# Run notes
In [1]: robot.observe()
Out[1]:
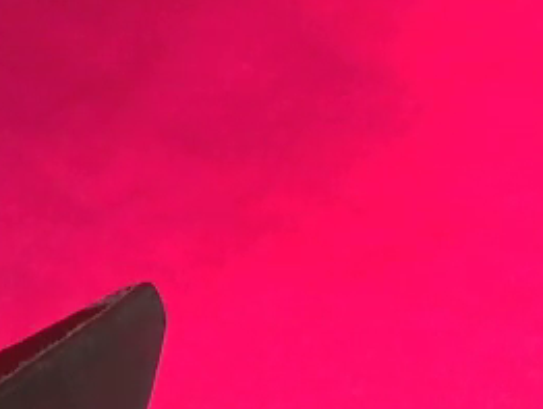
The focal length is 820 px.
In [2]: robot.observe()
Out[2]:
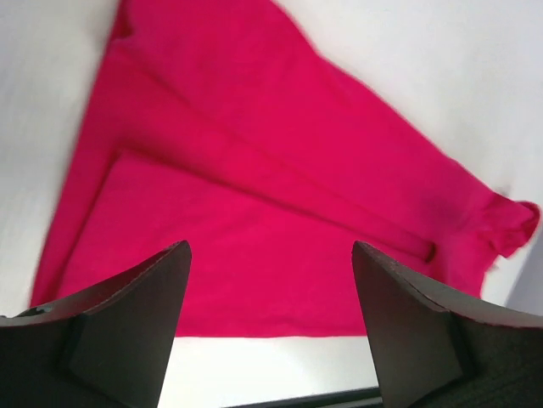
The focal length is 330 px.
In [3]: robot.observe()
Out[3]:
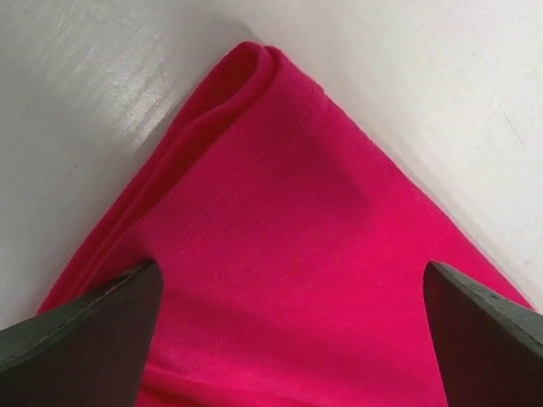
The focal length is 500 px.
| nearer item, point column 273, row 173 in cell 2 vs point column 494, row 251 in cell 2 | point column 273, row 173 in cell 2 |
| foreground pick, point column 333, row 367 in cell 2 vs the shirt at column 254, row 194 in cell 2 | the shirt at column 254, row 194 in cell 2 |
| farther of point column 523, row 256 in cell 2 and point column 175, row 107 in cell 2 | point column 523, row 256 in cell 2 |
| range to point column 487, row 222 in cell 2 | 469 mm |
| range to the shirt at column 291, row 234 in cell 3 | 162 mm |
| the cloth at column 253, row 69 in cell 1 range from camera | 201 mm |
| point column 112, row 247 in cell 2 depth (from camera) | 200 mm |
